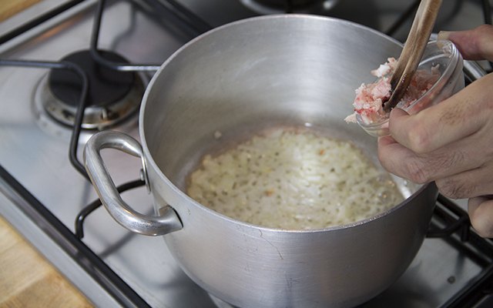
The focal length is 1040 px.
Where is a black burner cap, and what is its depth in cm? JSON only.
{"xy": [97, 78], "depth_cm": 92.6}
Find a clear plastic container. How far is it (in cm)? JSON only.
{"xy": [437, 89], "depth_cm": 68.5}
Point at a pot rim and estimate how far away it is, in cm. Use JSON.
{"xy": [219, 215], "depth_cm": 67.2}
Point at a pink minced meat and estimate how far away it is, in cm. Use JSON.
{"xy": [383, 92], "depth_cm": 71.6}
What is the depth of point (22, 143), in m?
0.896
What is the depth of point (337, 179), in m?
0.876
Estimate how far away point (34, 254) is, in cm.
80.8
